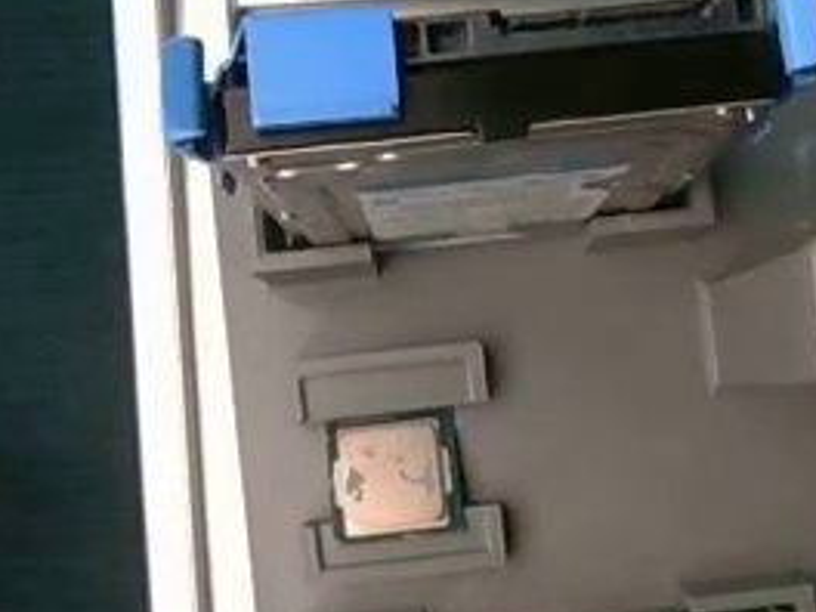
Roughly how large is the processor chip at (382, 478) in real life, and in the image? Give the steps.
Real size: about 3.6 cm
Opposite edges: (331, 484), (454, 472)
Apparent size = sqrt((454 - 331)^2 + (484 - 472)^2) = 124 px
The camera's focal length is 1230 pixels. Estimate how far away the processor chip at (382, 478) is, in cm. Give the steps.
Distance from the camera = focal length * real size / apparent size = 1230 * 3.6 / 124 = 35.7 cm
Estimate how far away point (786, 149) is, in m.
0.37
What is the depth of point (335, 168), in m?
0.23
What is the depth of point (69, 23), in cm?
119.4
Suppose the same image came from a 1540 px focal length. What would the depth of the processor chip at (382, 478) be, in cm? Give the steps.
Distance from the camera = focal length * real size / apparent size = 1540 * 3.6 / 124 = 44.7 cm
